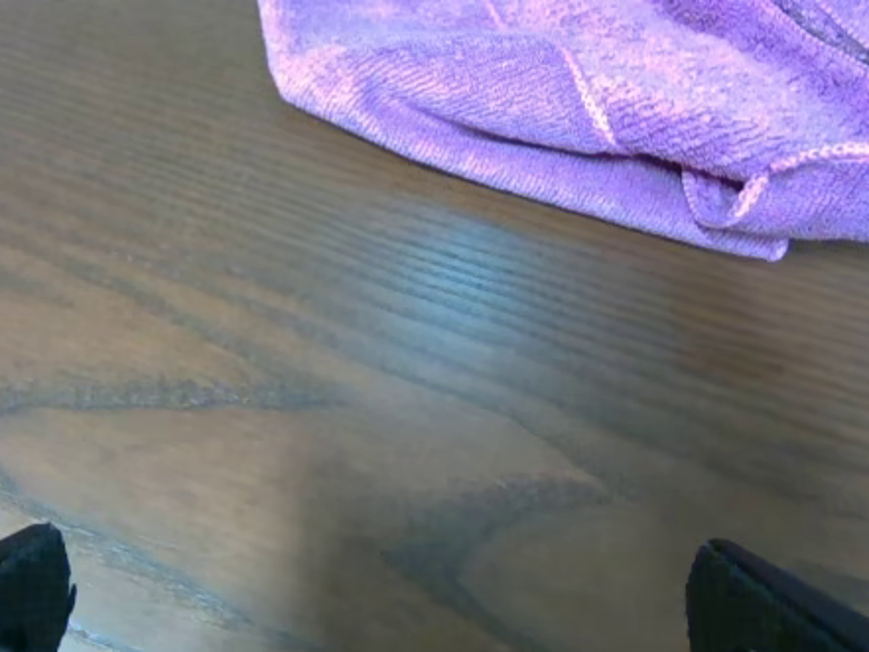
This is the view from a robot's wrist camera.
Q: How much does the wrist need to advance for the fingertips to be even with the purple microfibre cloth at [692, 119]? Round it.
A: roughly 0.13 meters
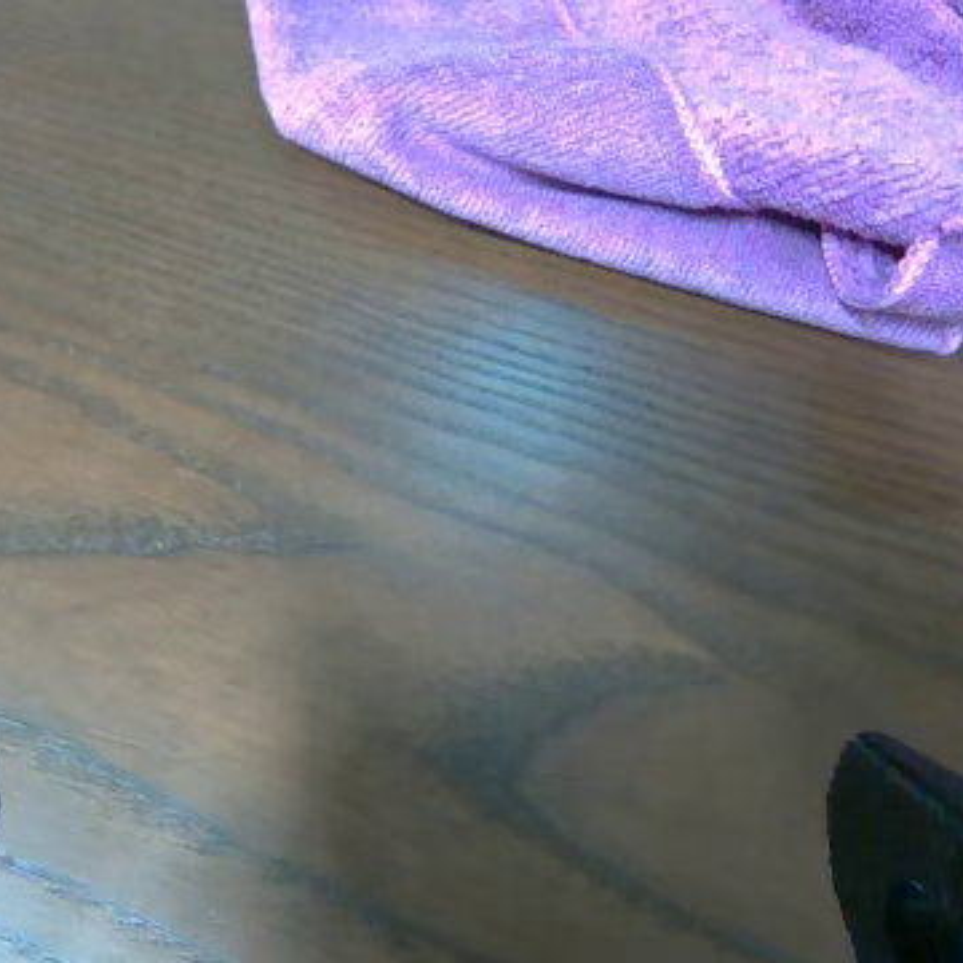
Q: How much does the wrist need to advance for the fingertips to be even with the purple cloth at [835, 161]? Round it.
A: roughly 0.13 meters
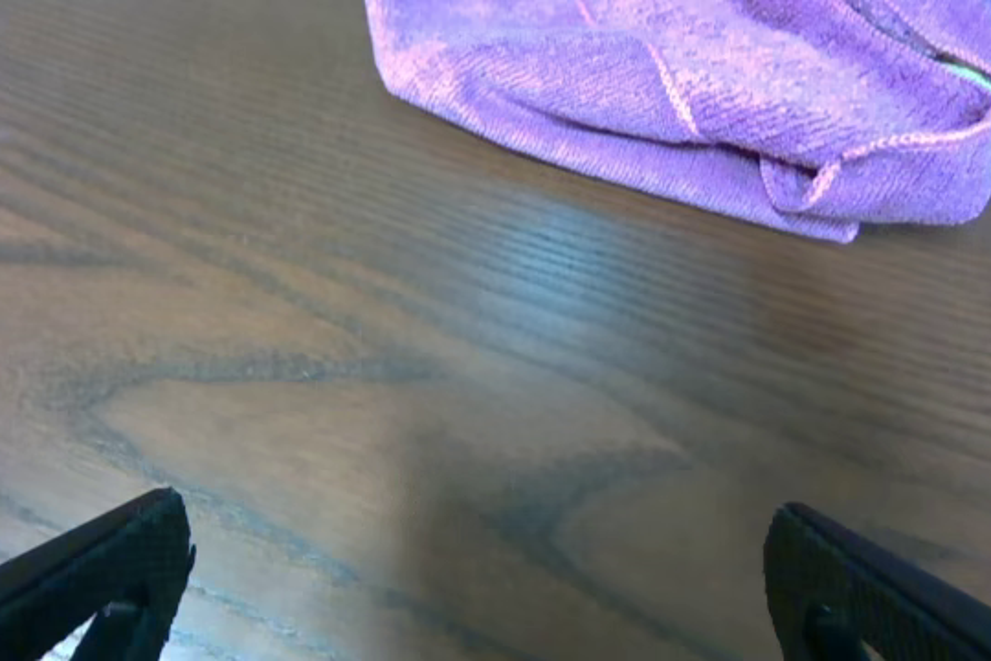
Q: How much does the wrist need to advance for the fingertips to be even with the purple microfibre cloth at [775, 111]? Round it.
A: roughly 0.13 meters
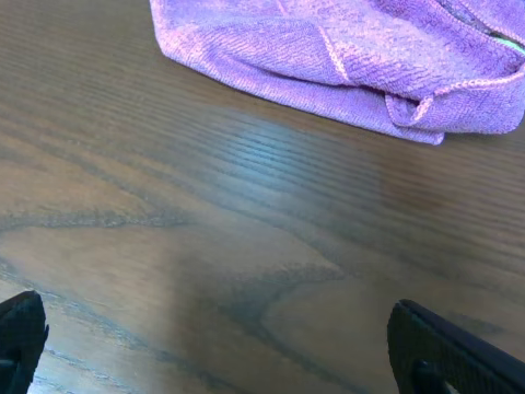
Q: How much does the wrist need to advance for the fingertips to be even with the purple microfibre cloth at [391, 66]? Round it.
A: roughly 0.13 meters
